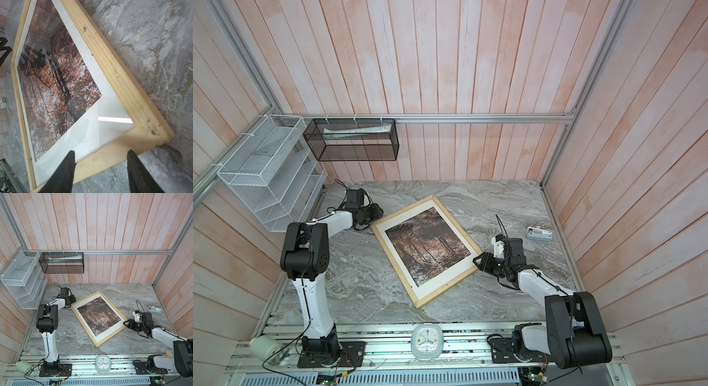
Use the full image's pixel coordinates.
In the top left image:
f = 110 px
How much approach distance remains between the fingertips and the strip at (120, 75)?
2.0 in
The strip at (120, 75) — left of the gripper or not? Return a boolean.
false
